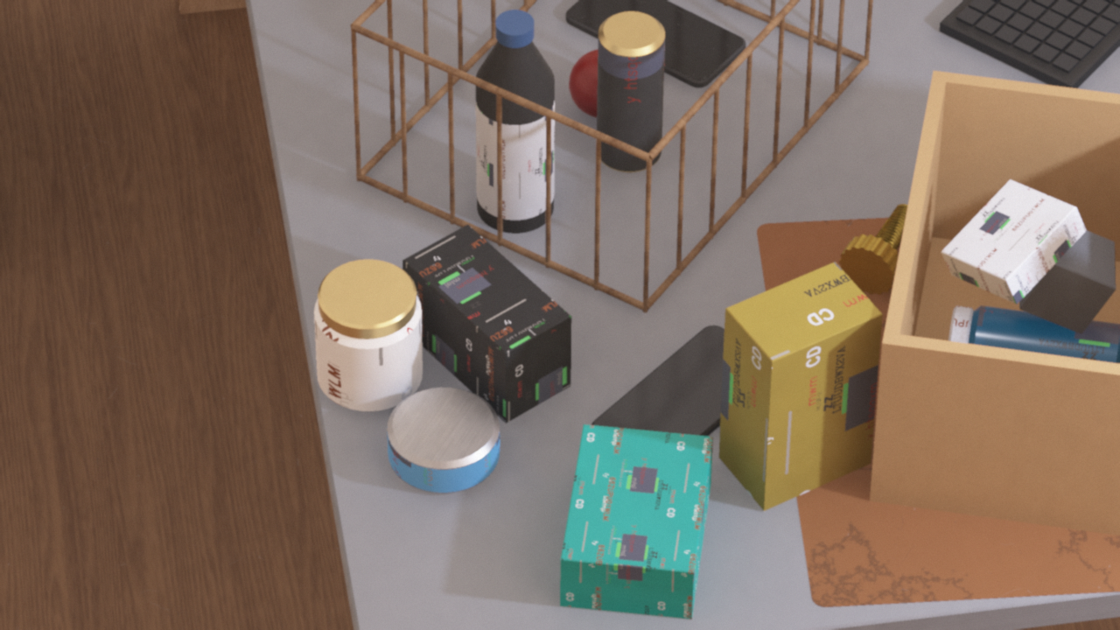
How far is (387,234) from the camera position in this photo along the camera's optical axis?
361.1cm

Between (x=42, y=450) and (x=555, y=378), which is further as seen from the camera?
(x=42, y=450)

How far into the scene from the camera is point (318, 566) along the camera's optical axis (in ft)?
14.452

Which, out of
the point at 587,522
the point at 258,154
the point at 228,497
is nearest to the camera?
the point at 587,522

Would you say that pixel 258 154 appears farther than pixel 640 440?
Yes

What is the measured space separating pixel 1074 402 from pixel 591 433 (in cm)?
36.3

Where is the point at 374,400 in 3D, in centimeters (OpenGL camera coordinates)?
(-14.1, -6.5, -345.7)

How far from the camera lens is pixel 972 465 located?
11.030ft

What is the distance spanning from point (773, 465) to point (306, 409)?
4.113ft

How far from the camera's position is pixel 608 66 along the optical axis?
358.4cm

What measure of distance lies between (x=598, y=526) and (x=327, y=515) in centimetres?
116.2

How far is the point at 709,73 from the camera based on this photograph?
3735mm

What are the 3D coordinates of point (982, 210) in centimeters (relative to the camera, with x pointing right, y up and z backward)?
(31.9, 7.9, -341.8)

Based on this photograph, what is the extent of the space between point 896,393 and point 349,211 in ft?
1.755

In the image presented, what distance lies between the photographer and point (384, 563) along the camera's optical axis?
11.038 ft

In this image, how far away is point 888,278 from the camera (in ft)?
11.623

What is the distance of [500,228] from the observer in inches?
141.25
